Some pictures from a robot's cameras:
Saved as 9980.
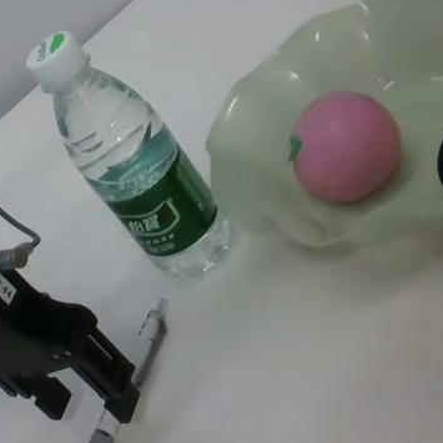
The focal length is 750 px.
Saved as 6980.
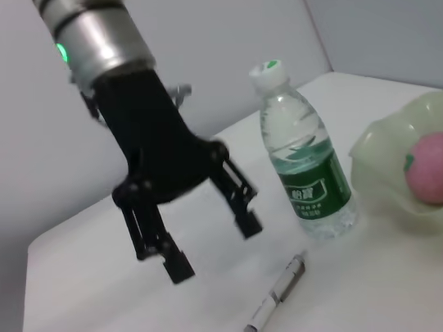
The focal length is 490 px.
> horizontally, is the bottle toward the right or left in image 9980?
left
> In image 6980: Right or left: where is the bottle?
right
